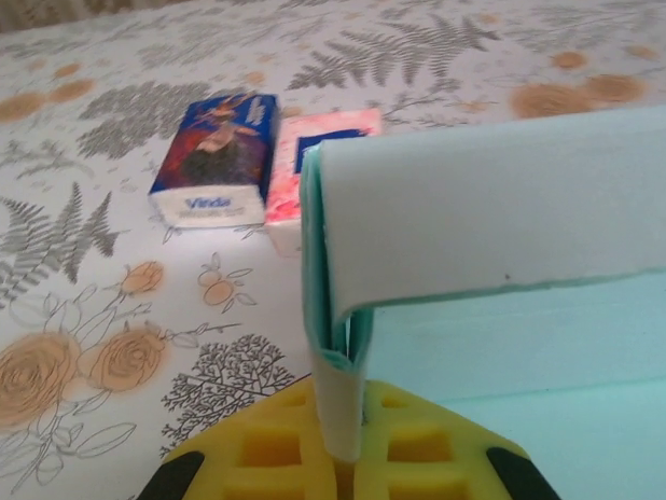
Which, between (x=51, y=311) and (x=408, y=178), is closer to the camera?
(x=408, y=178)

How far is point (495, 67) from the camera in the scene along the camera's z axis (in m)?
0.274

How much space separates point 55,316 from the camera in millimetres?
182

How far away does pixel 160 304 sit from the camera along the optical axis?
0.181 meters

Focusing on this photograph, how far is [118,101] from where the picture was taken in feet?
0.974

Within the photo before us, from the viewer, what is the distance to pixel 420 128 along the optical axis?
0.240 meters

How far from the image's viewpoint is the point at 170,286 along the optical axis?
186 mm

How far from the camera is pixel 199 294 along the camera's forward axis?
0.596ft

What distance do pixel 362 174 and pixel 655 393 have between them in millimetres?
134

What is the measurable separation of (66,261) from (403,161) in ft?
0.651

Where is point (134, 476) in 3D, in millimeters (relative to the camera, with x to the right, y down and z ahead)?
(-65, 75, 137)

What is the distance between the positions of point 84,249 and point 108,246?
0.012 metres

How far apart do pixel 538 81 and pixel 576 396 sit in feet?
0.665

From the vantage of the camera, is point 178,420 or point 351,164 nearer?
point 351,164

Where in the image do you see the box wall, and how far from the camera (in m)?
[495,206], 0.055 m

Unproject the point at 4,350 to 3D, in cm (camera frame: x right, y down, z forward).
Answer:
(-13.6, 4.2, 17.4)

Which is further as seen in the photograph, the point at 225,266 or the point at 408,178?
the point at 225,266

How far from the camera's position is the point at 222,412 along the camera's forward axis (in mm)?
148
